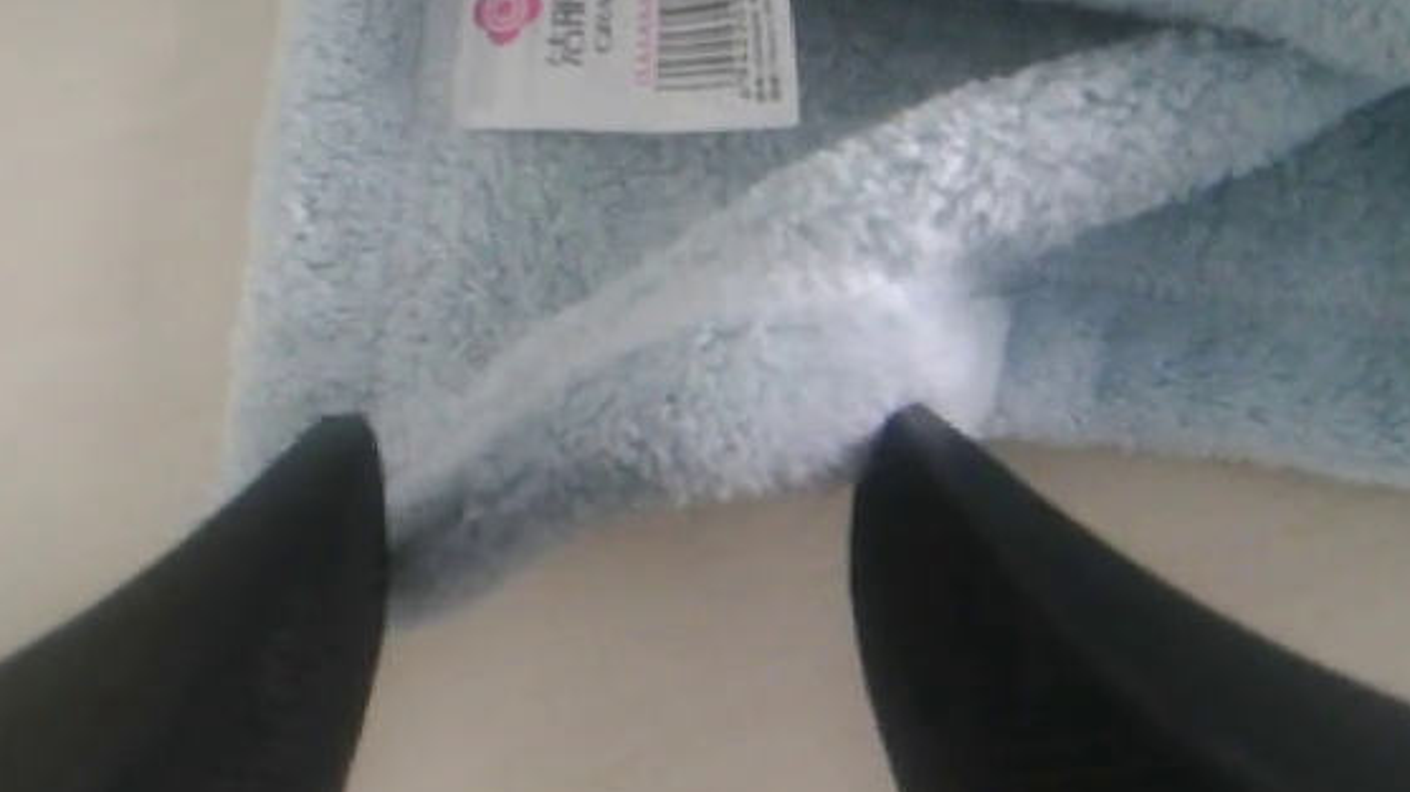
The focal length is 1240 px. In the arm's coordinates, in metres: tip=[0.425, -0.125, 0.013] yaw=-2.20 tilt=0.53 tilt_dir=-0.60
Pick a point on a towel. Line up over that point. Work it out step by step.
Towel: at (1196, 54)
Where the gripper would land: (638, 533)
Error right in the picture ≈ 0.059 m
Error up in the picture ≈ 0.052 m
Picture right, in the arm's axes = (cos(yaw), sin(yaw)) = (cos(-2.20), sin(-2.20)) = (-0.589, -0.808)
Picture up, in the arm's axes = (-sin(yaw), cos(yaw)) = (0.808, -0.589)
Move = error right × picture right + error up × picture up = 0.059 × (-0.589, -0.808) + 0.052 × (0.808, -0.589) = (0.007, -0.078) m
New position = tip + move = (0.425, -0.125) + (0.007, -0.078) = (0.432, -0.203) m
Distance to move = √(0.007² + (-0.078)²) = 0.078 m
Lined up before the move (within 0.02 m)? 0.078 ≥ 0.02, so no
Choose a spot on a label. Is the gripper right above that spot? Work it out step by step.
Label: at (634, 13)
Where the gripper would land: (638, 533)
Error right in the picture ≈ -0.001 m
Error up in the picture ≈ 0.064 m
Picture right, in the arm's axes = (cos(yaw), sin(yaw)) = (cos(-2.20), sin(-2.20)) = (-0.589, -0.808)
Picture up, in the arm's axes = (-sin(yaw), cos(yaw)) = (0.808, -0.589)
Move = error right × picture right + error up × picture up = -0.001 × (-0.589, -0.808) + 0.064 × (0.808, -0.589) = (0.052, -0.037) m
New position = tip + move = (0.425, -0.125) + (0.052, -0.037) = (0.477, -0.162) m
Distance to move = √(0.052² + (-0.037)²) = 0.064 m
Lined up (within 0.02 m)? 0.064 ≥ 0.02, so no
